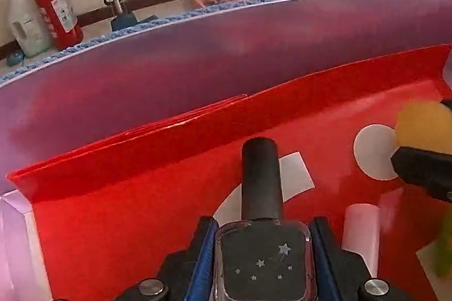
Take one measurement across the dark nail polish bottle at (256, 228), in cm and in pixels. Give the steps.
Real size ≈ 3.0 cm
Opposite edges: (218, 231), (305, 225)
Apparent size = √((305 - 218)² + (231 - 225)²) = 87 px
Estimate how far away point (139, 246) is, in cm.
12.7
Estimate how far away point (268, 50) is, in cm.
12.7
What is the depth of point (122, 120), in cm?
12.1
